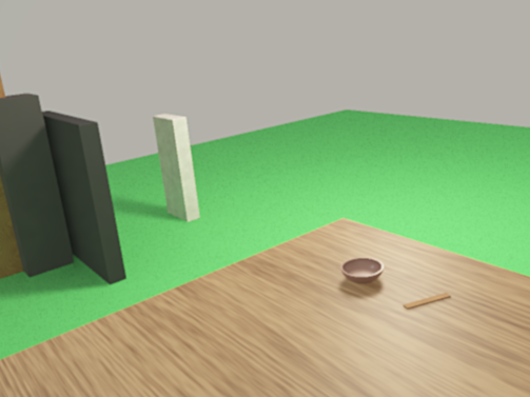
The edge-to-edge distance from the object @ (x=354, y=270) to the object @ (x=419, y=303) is 3 inches.
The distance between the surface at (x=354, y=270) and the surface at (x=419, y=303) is 7 inches.
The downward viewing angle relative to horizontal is 18°.
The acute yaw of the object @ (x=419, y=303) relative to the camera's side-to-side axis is 16°.
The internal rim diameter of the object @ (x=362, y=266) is 3 inches.
